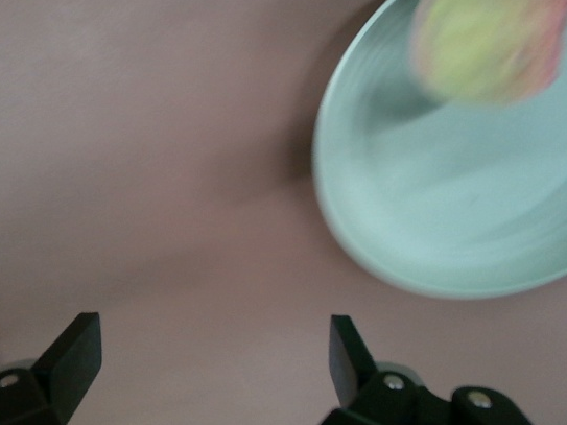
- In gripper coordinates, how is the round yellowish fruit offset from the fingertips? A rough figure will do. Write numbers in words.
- Twelve centimetres to the right, twelve centimetres up, two centimetres forward
